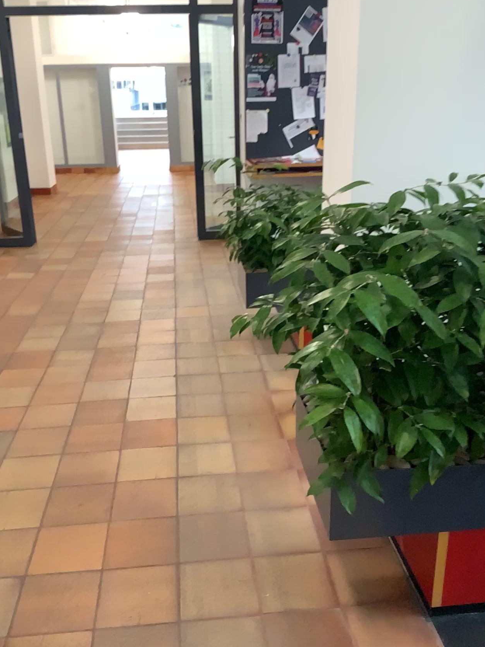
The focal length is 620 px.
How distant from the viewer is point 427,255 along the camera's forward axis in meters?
1.56

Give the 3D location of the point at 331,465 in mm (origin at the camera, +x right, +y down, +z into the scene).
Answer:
(235, 375, 1664)

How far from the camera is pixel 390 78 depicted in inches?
91.3

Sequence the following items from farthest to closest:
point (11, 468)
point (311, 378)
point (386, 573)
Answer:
point (11, 468) → point (386, 573) → point (311, 378)

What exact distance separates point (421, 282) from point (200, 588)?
1192 mm

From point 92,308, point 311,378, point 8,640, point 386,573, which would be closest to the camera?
point 311,378

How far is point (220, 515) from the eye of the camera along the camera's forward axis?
7.77 feet

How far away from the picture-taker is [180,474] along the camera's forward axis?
2620 mm

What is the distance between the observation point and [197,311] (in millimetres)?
4461

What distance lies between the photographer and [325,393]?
1469 millimetres

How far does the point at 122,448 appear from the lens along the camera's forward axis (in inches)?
111

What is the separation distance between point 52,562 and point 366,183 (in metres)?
1.73

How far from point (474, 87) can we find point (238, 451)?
1781 millimetres

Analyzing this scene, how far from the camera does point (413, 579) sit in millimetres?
1949

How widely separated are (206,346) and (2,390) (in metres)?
1.21

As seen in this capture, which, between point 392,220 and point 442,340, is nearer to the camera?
point 442,340

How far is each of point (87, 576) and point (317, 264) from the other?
1.28m

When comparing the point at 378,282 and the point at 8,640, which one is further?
the point at 8,640

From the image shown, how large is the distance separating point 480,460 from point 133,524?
1259 millimetres

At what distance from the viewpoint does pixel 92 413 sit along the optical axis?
3112 millimetres

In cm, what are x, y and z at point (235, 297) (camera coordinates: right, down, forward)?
(-5, -19, 435)

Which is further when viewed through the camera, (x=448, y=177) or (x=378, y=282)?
(x=448, y=177)

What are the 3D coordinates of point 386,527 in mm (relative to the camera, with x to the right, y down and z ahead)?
(402, 565, 1761)
